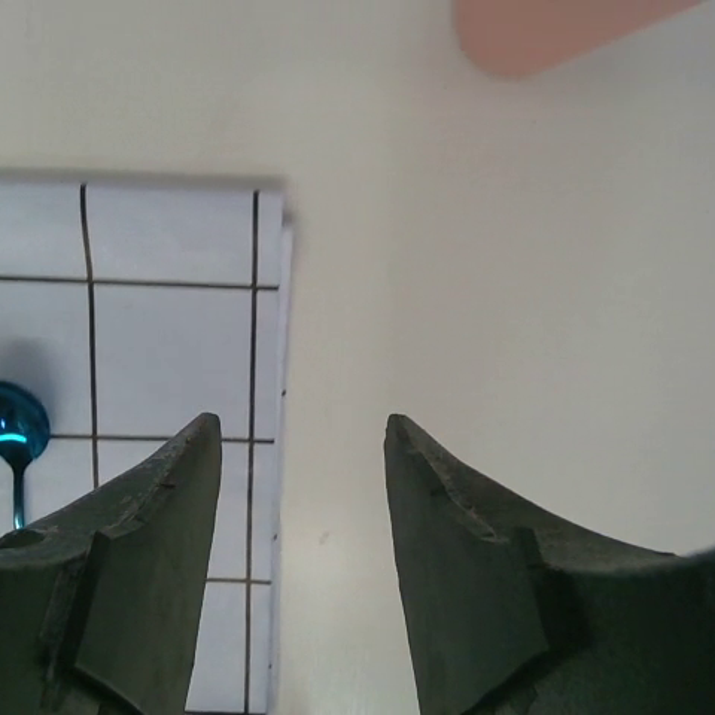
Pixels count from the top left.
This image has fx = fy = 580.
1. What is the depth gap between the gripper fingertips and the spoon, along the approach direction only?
7.2 centimetres.
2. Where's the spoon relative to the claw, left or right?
Confirmed: left.
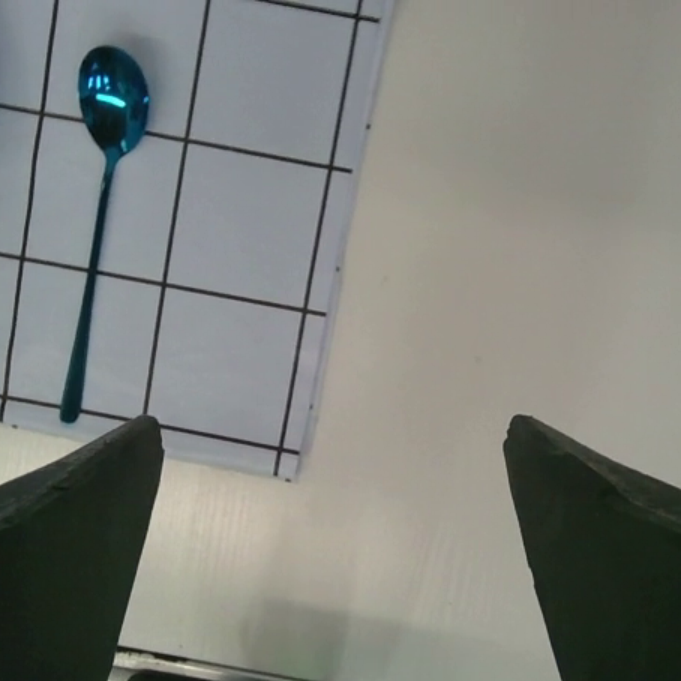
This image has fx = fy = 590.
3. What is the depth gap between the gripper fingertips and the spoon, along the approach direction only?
21.5 centimetres.
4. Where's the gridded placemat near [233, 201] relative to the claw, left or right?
Confirmed: left.
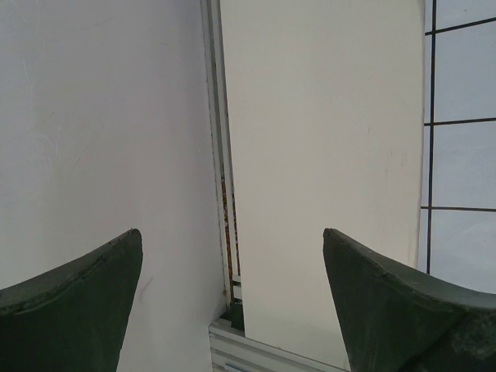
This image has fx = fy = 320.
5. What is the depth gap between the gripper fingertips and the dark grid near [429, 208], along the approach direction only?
11.3 centimetres.
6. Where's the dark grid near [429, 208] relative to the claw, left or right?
Confirmed: right.
